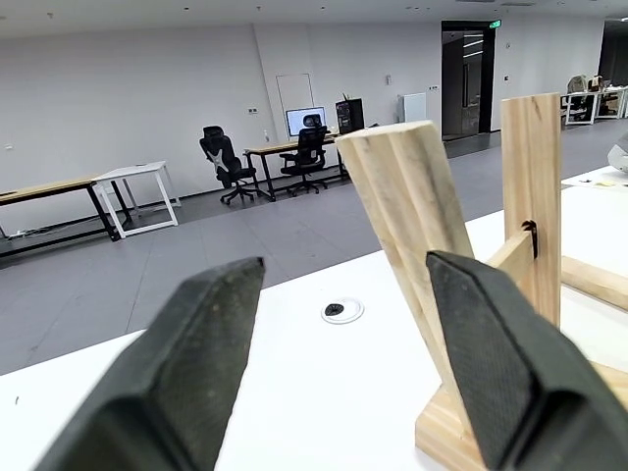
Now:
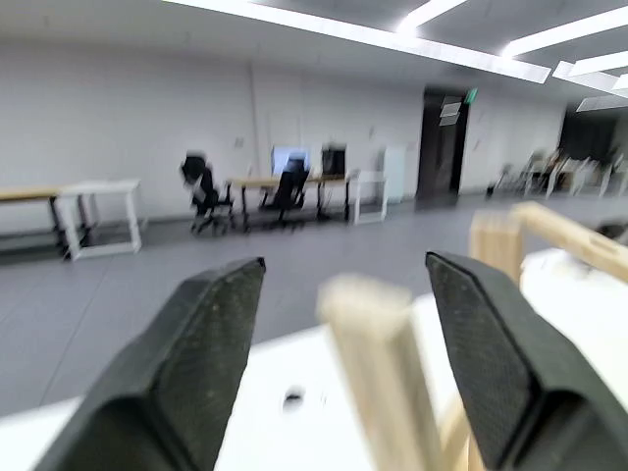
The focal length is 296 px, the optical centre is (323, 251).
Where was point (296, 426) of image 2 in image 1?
[340, 331]
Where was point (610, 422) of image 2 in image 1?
on the gripper
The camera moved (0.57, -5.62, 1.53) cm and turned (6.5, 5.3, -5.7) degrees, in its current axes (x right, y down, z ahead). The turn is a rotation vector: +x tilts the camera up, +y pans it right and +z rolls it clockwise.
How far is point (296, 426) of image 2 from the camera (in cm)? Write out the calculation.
Match in image 1: (340, 331)
Lens distortion: small
Corrected for the turn = (340, 331) rotated by (-6.5, -5.3, 5.7) degrees = (303, 368)
Shift in y = 368 - 426 = -58 px
Pixels from centre = 368 - 251 = 117 px
Depth = (focal length · move down - pixels from centre · move ahead) / shift = (296 · (-5.62) - 117 · 1.53) / (-58) = (-1663.52 - 179.01) / (-58) = -1842.53 / (-58) = 31.8 cm
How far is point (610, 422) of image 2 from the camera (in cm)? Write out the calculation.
Match in image 1: it moves with the camera, so can't triangulate
Depth by eye ≈ 4.2 cm
